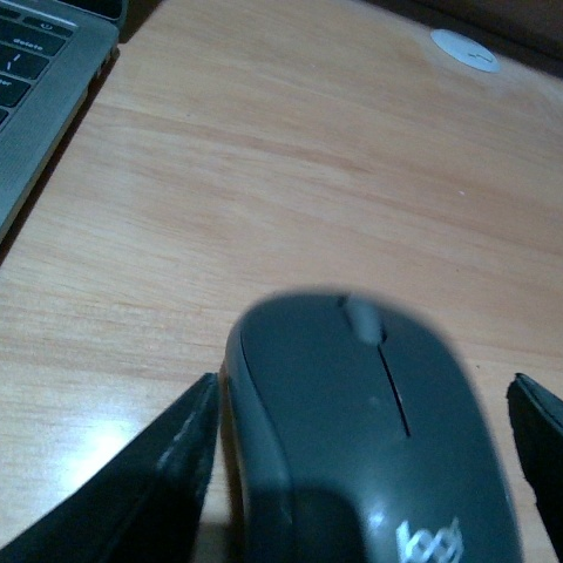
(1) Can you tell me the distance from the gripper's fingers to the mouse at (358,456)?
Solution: 0.6 in
